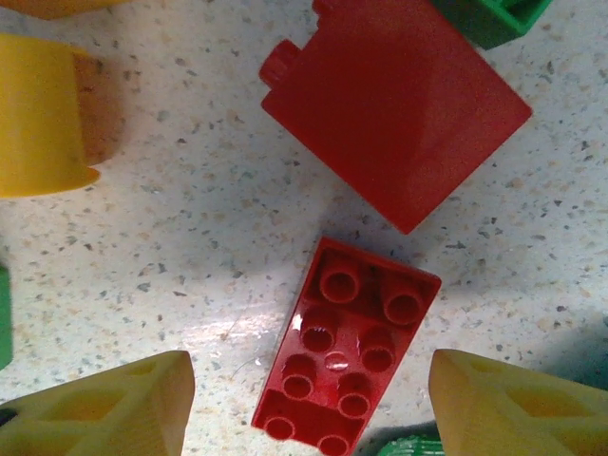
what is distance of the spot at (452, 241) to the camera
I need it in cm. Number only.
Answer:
10.5
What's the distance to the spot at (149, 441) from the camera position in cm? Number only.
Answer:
7.0
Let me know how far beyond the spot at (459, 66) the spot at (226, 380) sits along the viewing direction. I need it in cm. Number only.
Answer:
6.4
